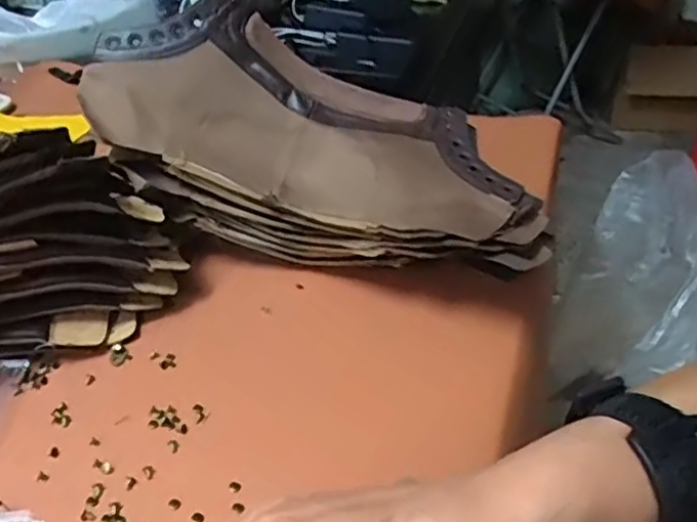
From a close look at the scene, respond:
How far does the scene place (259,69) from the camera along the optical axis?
49.0 cm

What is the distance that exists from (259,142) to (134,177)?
94mm

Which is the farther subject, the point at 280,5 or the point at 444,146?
the point at 280,5

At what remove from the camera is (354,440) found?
412 mm

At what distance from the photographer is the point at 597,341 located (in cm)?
86.0

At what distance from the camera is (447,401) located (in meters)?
0.427

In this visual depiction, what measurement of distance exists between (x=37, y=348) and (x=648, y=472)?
1.104 feet

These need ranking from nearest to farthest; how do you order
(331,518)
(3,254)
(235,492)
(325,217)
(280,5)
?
(331,518) < (235,492) < (3,254) < (325,217) < (280,5)

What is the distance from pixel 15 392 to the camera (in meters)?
0.390

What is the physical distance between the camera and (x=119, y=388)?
394mm

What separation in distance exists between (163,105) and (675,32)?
5.276ft

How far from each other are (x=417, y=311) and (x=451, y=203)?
7.7cm

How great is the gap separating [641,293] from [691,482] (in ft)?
2.096

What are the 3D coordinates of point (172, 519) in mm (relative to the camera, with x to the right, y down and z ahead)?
(-84, 124, 320)

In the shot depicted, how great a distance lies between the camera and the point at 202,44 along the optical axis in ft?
1.561

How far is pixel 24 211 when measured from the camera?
0.400 metres

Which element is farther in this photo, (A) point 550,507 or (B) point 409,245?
(B) point 409,245

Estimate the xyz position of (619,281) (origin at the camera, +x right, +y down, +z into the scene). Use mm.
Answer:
(326, 25, 812)

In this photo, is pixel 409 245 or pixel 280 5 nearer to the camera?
pixel 409 245

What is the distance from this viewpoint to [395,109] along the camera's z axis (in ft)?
1.696

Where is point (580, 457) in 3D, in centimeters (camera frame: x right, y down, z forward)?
(7.9, 6.6, 23.0)

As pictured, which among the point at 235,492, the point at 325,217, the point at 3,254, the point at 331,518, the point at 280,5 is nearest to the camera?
the point at 331,518
